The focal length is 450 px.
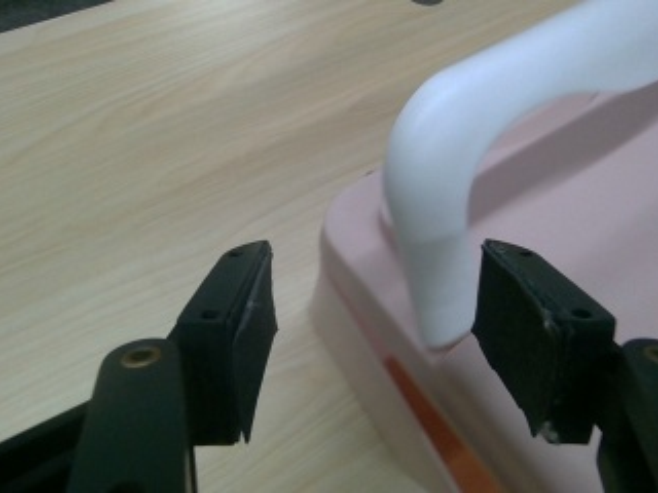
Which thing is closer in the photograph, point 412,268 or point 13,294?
point 412,268

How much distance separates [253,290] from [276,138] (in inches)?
11.31

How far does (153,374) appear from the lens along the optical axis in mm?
63

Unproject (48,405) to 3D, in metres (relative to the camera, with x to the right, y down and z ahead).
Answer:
(-0.176, 0.100, 0.279)

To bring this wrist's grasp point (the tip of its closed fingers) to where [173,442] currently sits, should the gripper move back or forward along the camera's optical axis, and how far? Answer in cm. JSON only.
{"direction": "back", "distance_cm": 6.1}

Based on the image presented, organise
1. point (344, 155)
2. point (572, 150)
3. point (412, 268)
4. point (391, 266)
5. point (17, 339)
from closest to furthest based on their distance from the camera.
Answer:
1. point (412, 268)
2. point (391, 266)
3. point (572, 150)
4. point (17, 339)
5. point (344, 155)

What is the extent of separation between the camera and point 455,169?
12.4 centimetres

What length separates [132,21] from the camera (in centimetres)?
37.2

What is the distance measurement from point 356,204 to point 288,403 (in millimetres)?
173

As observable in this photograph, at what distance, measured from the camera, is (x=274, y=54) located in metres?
0.38

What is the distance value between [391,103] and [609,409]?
0.34m

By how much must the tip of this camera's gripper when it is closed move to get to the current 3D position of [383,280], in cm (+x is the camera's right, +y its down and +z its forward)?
(1.0, 0.5, 5.5)

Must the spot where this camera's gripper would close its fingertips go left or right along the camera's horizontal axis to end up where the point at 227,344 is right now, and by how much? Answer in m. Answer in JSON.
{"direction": "left", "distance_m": 0.027}

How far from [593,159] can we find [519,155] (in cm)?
3.5

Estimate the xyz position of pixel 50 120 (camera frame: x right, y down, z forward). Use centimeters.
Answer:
(-21.1, -9.6, 33.7)

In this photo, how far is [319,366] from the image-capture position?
0.31 meters

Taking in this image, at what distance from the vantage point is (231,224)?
0.33 m

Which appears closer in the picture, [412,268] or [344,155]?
[412,268]

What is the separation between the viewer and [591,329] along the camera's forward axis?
0.228 ft

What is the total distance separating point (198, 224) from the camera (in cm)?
32.7

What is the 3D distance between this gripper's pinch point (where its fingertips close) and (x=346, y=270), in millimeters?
61

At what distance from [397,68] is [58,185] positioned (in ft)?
0.94

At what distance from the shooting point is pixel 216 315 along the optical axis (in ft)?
0.25

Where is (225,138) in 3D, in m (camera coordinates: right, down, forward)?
(-0.081, -0.085, 0.351)

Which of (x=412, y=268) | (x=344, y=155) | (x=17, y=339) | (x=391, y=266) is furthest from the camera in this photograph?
(x=344, y=155)

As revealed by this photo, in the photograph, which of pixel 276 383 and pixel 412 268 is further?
pixel 276 383

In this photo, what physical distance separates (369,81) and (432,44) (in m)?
0.08
